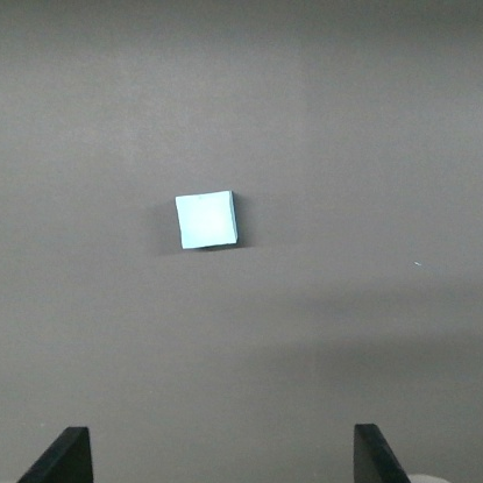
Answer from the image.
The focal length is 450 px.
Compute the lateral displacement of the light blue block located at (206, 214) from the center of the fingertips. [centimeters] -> left: 4.2 cm
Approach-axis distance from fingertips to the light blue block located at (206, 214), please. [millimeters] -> ~355 mm
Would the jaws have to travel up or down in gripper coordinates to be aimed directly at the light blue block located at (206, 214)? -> up
